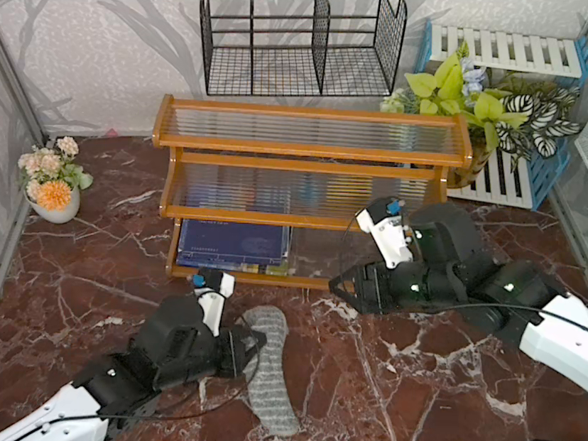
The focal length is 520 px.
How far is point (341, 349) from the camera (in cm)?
90.7
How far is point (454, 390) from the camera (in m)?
0.862
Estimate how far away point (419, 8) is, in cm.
103.6
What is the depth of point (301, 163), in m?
0.995
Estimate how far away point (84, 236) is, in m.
1.056
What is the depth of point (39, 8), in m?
1.018
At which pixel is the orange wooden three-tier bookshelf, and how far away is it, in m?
(252, 192), 1.076 m
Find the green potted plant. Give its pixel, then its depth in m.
(455, 86), 0.943 m
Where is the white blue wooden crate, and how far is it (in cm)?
(523, 179), 112.9 cm
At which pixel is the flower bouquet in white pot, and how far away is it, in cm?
(52, 178), 99.9 cm
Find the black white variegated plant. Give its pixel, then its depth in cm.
(545, 104), 91.3 cm
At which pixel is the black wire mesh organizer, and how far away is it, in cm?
(287, 34), 107.2 cm
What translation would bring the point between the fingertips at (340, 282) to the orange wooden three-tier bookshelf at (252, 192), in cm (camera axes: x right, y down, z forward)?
-13.6, -12.3, 31.7
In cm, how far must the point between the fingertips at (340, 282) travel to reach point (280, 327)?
13.3
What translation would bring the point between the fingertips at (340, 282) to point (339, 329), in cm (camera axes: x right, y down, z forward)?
2.2, 11.6, 17.2
